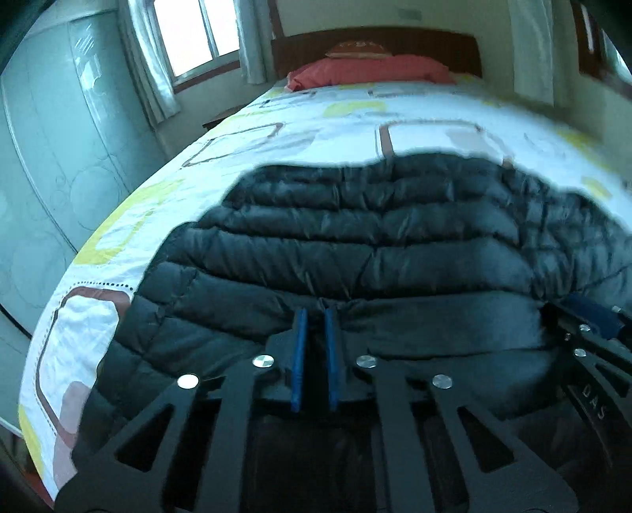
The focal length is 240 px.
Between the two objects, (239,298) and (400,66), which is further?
(400,66)

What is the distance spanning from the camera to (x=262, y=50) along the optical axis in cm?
118.8

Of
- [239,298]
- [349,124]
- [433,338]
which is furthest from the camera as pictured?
[349,124]

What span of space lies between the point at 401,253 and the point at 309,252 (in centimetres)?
5.1

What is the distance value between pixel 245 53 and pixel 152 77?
0.90 m

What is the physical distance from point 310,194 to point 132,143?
2.24 m

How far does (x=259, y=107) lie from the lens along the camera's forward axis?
84.5 cm

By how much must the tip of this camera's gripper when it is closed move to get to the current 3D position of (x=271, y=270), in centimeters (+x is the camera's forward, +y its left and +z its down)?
(0.5, 2.5, -2.8)

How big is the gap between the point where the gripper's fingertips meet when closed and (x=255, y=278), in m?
0.04

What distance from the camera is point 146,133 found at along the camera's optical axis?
161.2 cm

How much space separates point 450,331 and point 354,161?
27.9cm

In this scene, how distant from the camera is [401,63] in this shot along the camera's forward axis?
35.26 inches

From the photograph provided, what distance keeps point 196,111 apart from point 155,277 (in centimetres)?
218.7

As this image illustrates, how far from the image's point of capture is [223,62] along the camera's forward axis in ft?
4.63

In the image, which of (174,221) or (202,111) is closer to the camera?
(174,221)

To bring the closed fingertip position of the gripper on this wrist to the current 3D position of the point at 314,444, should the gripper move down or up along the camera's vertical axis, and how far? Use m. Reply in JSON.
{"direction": "down", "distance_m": 0.046}

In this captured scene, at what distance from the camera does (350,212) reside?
15.9 centimetres

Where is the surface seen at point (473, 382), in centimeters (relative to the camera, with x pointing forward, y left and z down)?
(8.0, -6.8, 5.4)

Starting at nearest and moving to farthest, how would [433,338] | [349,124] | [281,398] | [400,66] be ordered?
[281,398], [433,338], [349,124], [400,66]

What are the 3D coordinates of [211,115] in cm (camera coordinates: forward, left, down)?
(169.0, 88.5, -120.0)

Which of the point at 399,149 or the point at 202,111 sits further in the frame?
the point at 202,111

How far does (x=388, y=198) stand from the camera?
16.3cm

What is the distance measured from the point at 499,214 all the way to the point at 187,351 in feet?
0.68

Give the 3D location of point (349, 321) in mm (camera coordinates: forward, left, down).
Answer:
(116, -16, 31)

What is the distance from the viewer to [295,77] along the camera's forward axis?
1.06 metres

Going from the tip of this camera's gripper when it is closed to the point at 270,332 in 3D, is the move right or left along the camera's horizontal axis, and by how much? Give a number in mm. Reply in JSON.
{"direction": "left", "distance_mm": 22}

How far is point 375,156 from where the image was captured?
1.067ft
